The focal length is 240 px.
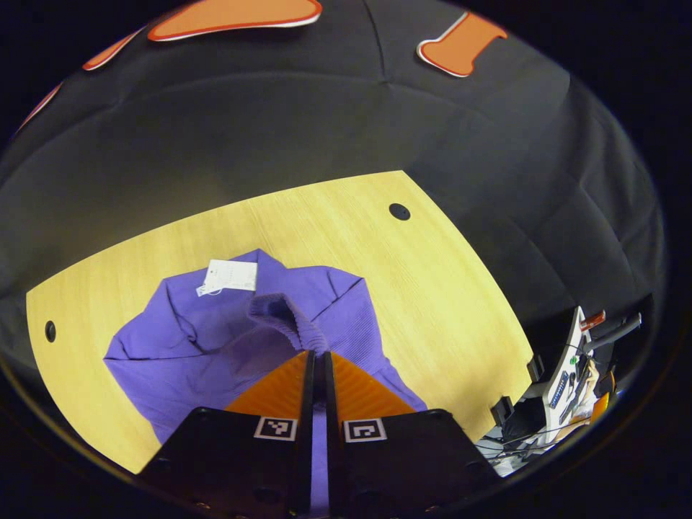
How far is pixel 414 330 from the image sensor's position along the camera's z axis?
1.229ft

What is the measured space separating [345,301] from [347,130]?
1.094 ft

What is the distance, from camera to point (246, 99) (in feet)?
0.643

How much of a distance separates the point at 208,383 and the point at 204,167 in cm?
35.6

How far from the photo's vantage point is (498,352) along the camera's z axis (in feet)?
1.300

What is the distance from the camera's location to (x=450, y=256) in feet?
1.631

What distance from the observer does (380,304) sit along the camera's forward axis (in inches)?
15.16

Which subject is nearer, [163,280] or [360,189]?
[163,280]

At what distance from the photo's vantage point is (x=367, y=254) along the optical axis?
43.4cm

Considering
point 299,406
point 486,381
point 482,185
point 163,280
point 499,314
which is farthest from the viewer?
point 482,185

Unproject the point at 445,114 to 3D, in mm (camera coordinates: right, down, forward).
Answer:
(234, -366, 384)

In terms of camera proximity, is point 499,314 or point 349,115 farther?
point 499,314

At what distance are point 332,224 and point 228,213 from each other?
211 mm

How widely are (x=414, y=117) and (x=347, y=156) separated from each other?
6.90 inches

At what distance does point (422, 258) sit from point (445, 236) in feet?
0.398

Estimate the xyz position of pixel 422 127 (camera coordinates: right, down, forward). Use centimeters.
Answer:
(17.8, -33.1, 41.5)

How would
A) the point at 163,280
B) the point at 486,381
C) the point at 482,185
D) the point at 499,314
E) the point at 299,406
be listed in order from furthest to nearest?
1. the point at 482,185
2. the point at 499,314
3. the point at 486,381
4. the point at 163,280
5. the point at 299,406

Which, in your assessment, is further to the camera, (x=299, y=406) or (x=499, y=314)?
(x=499, y=314)

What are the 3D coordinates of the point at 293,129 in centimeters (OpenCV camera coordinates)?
(-7.3, -22.7, 29.4)

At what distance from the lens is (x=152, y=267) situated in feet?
0.996

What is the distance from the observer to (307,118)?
0.920 feet

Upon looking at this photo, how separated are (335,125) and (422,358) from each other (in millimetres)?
468

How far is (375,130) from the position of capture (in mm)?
377
